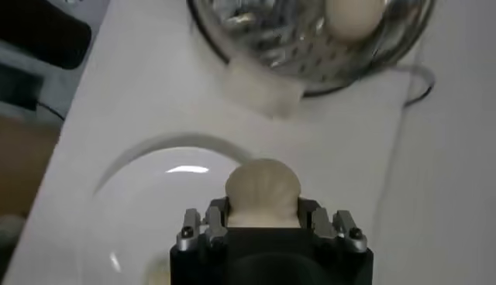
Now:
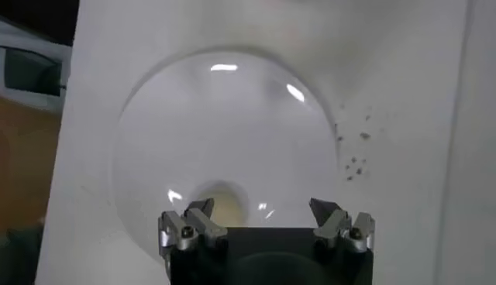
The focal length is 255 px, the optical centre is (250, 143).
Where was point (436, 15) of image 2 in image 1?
[338, 172]
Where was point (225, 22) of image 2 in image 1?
[188, 137]
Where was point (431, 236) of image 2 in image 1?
out of view
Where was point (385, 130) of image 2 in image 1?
hidden
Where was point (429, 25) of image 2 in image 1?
[331, 177]
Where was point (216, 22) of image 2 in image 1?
[181, 136]
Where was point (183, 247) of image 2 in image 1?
on the gripper
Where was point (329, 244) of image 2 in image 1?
on the gripper
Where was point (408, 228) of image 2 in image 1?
out of view
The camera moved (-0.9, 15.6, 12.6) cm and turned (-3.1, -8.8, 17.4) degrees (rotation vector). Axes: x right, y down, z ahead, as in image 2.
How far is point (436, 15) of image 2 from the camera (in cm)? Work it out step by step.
Same point in image 1: (338, 172)
Lens distortion: small
Corrected for the turn = (338, 172) rotated by (3.1, 8.8, -17.4) degrees = (387, 124)
Disparity in y = 124 - 15 = 109 px
Pixels from centre = 124 - 143 = -19 px
Depth = (focal length × move down - pixels from centre × move ahead) / disparity = (255 × 15.6 - (-19) × 12.6) / 109 = (3978 - (-239.4)) / 109 = 4217.4 / 109 = 38.7 cm
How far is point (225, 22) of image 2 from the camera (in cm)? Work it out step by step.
Same point in image 1: (188, 137)
Lens distortion: small
Corrected for the turn = (188, 137) rotated by (3.1, 8.8, -17.4) degrees = (227, 136)
Disparity in y = 136 - 22 = 114 px
Pixels from centre = 136 - 143 = -7 px
Depth = (focal length × move down - pixels from centre × move ahead) / disparity = (255 × 15.6 - (-7) × 12.6) / 114 = (3978 - (-88.2)) / 114 = 4066.2 / 114 = 35.7 cm
